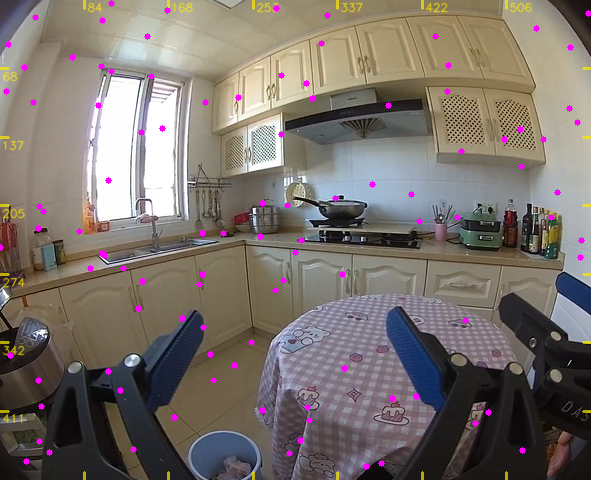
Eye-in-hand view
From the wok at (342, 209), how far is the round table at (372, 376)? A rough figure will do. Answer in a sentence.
My estimate is 47 inches.
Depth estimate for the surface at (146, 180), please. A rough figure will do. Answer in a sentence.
That's 65 inches.
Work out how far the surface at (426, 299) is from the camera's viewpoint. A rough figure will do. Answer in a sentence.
It's 26 inches away.
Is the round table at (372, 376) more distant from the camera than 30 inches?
no
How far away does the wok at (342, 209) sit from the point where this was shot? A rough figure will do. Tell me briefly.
Depth: 58 inches.
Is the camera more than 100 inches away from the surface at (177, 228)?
no
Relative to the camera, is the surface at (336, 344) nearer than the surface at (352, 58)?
yes
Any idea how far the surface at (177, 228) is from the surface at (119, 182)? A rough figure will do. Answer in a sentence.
I'd say 26 inches.
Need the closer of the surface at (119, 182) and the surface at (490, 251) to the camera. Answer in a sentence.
The surface at (490, 251) is nearer the lens.
